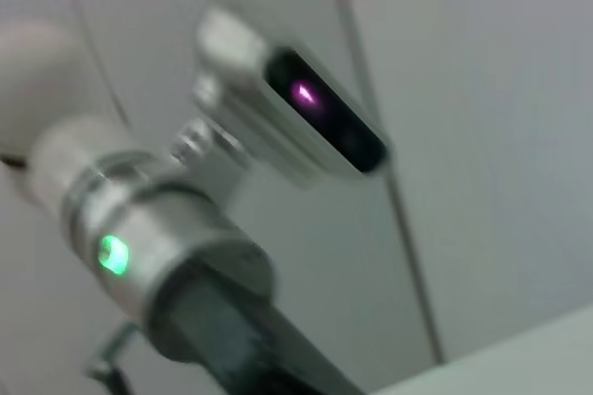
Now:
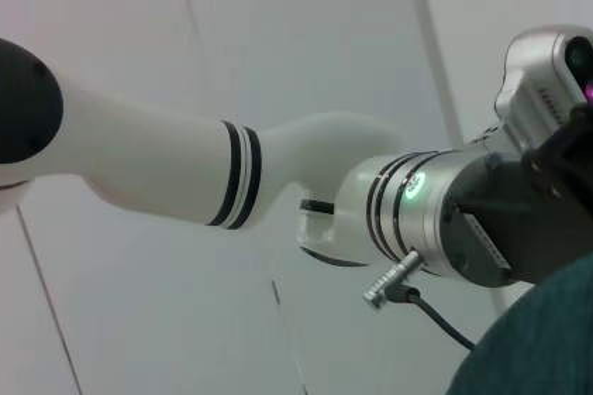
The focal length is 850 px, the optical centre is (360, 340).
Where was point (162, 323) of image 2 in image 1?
out of view
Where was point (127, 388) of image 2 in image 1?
out of view
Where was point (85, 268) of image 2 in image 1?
out of view
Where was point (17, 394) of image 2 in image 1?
out of view
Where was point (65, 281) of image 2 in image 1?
out of view
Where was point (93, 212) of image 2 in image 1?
out of view
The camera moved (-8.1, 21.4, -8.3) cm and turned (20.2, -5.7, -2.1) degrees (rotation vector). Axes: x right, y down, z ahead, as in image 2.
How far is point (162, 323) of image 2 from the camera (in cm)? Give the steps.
Same point in image 1: out of view, so can't triangulate
Depth ≈ 137.2 cm
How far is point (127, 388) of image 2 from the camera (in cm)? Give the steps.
Same point in image 1: out of view, so can't triangulate
Depth ≈ 138.1 cm
